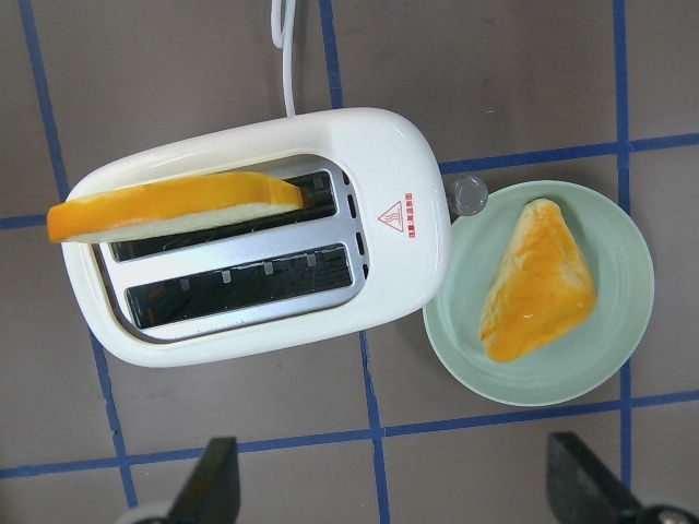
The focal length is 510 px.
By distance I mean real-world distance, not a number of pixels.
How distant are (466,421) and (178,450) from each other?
0.276m

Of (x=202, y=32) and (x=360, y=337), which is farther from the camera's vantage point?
(x=360, y=337)

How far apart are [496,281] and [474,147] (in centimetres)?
11.4

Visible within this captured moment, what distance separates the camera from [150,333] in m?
0.299

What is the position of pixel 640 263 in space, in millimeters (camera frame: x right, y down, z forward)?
(246, 1, 432)

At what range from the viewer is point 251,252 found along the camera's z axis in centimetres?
28.9

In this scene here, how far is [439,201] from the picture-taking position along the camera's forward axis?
28.3 centimetres

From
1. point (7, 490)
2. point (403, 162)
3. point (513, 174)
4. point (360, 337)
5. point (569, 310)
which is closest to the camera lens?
point (403, 162)

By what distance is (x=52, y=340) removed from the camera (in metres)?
0.467

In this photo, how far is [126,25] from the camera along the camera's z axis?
412 millimetres

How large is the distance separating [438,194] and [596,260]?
0.237 metres

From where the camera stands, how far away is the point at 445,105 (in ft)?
1.394

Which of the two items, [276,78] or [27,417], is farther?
[27,417]

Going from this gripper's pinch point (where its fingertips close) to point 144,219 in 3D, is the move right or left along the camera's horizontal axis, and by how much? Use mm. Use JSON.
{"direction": "left", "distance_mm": 94}

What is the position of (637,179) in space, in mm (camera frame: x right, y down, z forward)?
(246, -71, 437)

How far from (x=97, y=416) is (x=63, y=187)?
0.215 meters

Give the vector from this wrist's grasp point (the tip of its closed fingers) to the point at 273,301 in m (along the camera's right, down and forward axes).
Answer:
(-0.058, -0.034, 0.138)

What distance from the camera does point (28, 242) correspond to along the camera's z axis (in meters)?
0.449

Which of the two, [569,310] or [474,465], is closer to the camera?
[569,310]

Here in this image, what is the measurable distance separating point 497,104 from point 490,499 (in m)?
0.371

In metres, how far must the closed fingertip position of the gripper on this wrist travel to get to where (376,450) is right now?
0.348

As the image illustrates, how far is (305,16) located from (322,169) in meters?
0.198

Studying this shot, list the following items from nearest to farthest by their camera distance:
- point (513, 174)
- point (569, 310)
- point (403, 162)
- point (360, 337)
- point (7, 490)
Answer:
point (403, 162) < point (569, 310) < point (513, 174) < point (360, 337) < point (7, 490)

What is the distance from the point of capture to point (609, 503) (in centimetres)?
11.0

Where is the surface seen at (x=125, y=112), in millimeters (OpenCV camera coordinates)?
(-190, -125, 425)

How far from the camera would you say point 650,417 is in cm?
47.9

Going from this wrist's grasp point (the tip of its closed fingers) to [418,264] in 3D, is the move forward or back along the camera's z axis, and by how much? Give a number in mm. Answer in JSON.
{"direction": "forward", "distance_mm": 128}
